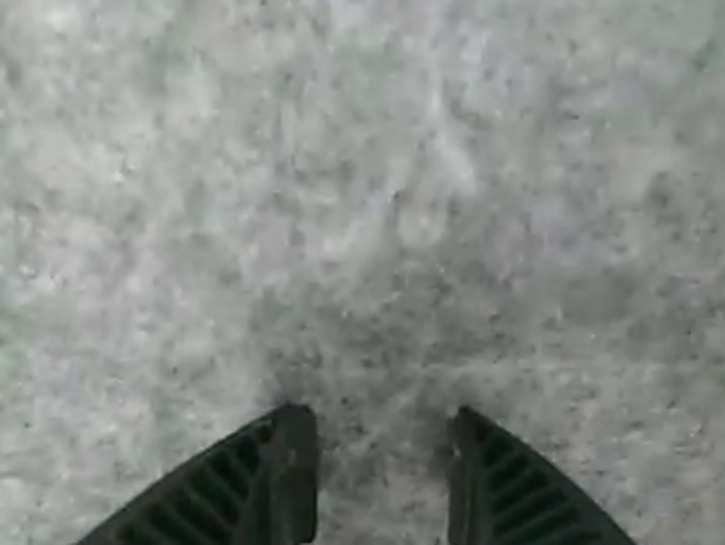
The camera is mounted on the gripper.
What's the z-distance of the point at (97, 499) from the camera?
126 mm from the camera.
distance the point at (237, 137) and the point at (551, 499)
That's roughly 58 mm.
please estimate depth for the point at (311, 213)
Roughly 116 mm from the viewpoint.
